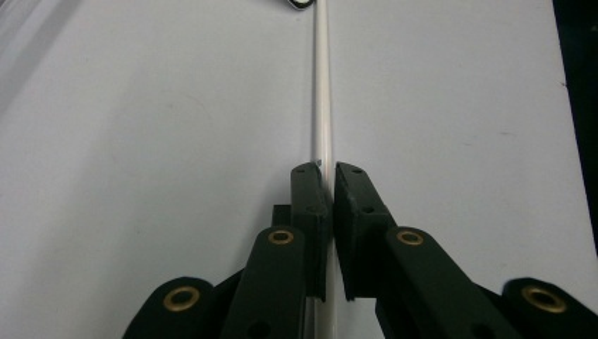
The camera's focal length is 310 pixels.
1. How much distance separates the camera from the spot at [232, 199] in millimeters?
115
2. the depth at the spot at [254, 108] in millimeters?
129
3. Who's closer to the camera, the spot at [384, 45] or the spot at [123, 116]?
spot at [123, 116]
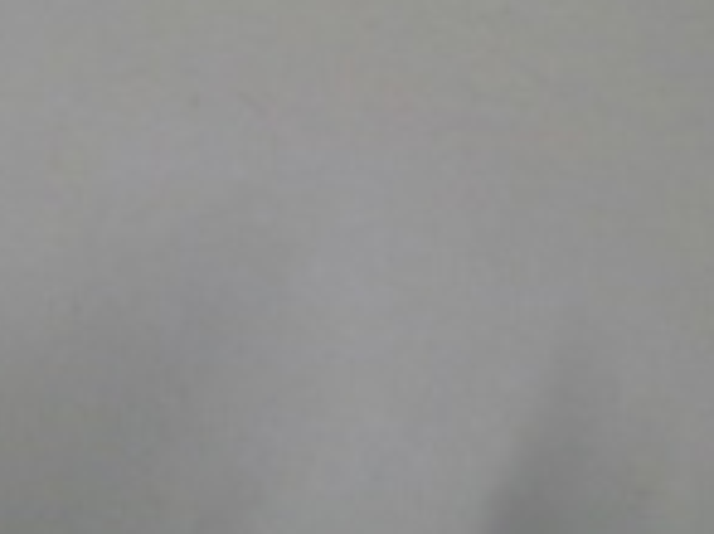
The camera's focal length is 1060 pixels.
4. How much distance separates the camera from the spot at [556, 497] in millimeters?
156
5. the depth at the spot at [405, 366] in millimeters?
166
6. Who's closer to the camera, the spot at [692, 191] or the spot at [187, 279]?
spot at [187, 279]
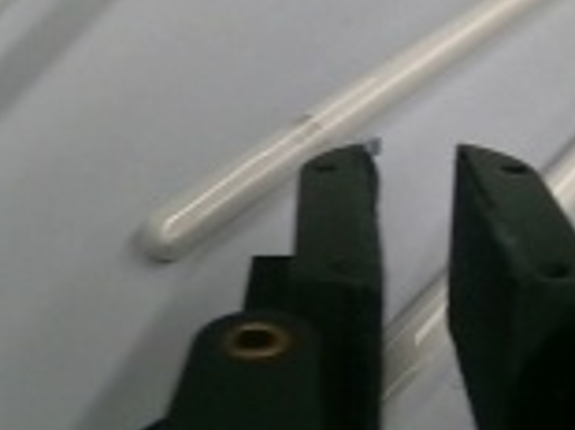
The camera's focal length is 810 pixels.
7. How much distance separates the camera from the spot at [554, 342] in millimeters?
75
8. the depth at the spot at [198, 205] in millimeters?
139
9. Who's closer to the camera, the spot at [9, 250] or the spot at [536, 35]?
spot at [9, 250]
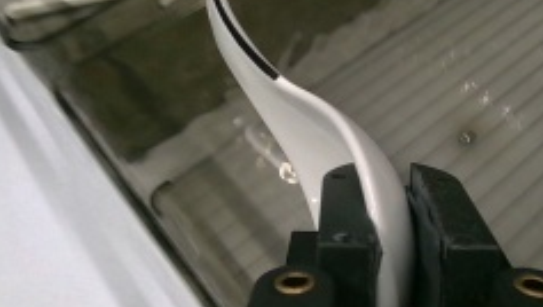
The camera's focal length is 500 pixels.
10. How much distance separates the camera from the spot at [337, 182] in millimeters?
94
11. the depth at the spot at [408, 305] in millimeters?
85
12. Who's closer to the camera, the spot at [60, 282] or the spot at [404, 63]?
spot at [60, 282]
